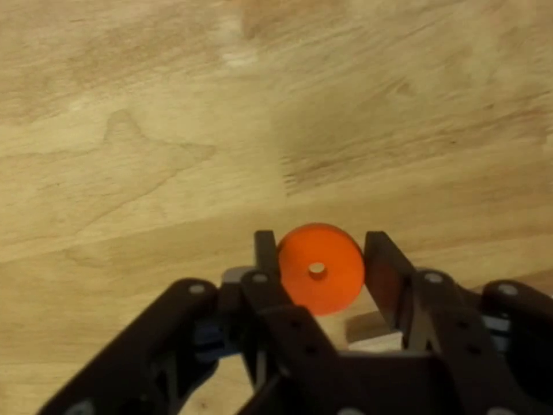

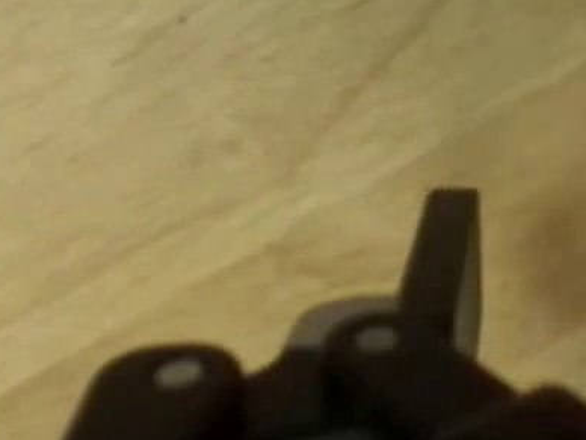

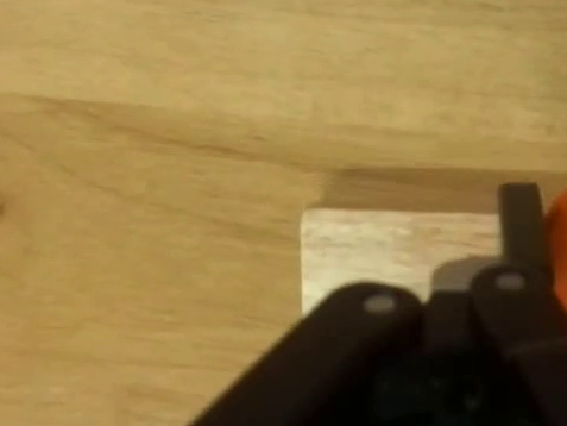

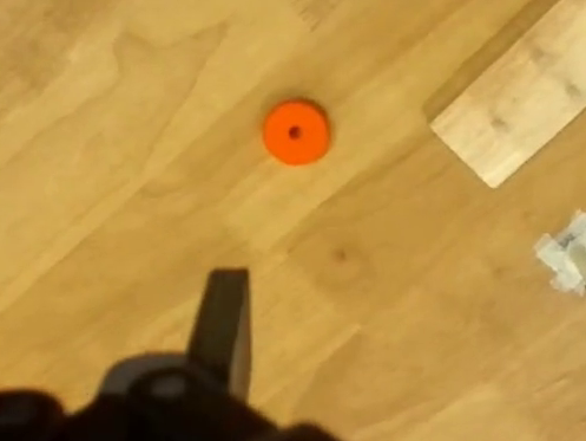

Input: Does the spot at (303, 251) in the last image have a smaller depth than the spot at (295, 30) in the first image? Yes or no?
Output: no
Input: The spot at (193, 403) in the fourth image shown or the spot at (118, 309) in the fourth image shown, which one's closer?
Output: spot at (193, 403) in the fourth image shown
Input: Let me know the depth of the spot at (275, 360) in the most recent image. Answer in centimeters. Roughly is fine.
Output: 54
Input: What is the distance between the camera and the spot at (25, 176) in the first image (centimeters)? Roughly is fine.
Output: 24
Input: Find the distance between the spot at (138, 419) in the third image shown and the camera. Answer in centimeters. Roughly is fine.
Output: 26
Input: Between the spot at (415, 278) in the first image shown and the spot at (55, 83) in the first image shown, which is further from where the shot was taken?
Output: spot at (55, 83) in the first image shown
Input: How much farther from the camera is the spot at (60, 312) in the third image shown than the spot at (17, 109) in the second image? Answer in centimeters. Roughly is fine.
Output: 6
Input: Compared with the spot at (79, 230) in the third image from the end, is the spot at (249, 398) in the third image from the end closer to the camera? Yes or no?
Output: yes
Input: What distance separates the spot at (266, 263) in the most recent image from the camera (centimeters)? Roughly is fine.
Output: 52
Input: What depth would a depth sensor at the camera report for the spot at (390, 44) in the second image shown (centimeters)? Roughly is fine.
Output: 17
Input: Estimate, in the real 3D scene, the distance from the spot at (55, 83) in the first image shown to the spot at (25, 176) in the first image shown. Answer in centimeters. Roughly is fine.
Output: 6
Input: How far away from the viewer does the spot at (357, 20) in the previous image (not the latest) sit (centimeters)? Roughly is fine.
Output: 22
